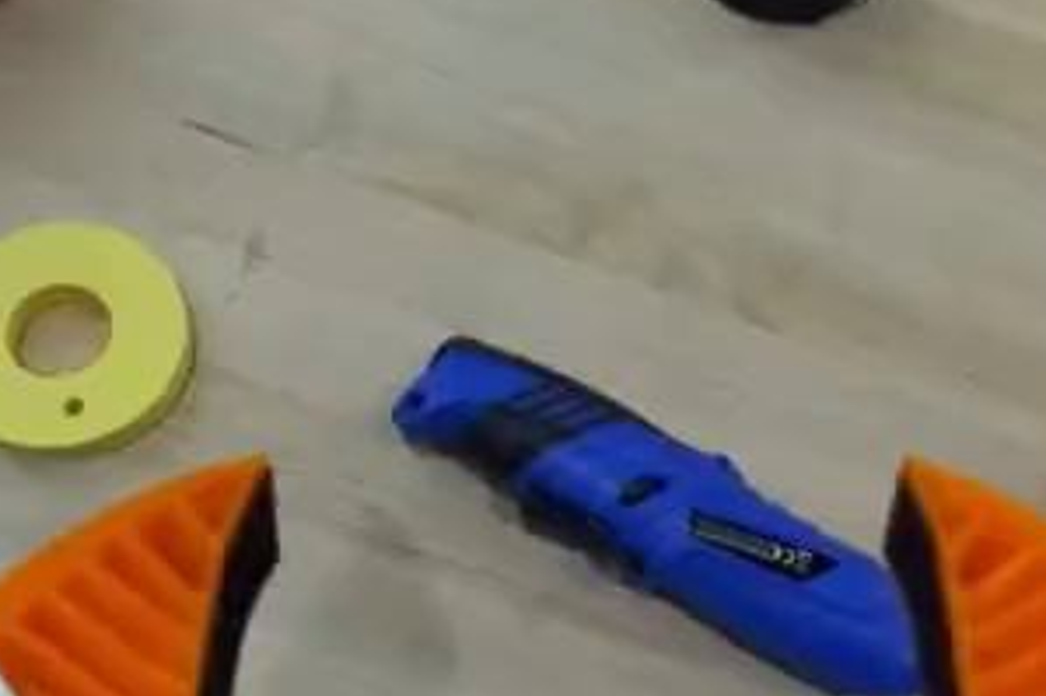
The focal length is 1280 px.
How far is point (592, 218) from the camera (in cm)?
51.3
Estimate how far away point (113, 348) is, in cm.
45.6
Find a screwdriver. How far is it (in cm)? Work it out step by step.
Pixel: (659, 519)
Opposite edges: (634, 583), (709, 452)
Size in pixels = √((709 - 634)² + (583 - 452)²) = 151 px
Actual size ≈ 5.2 cm
Distance = focal length × actual size / size in pixels = 1280 × 5.2 / 151 = 44.1 cm
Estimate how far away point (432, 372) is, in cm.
44.9
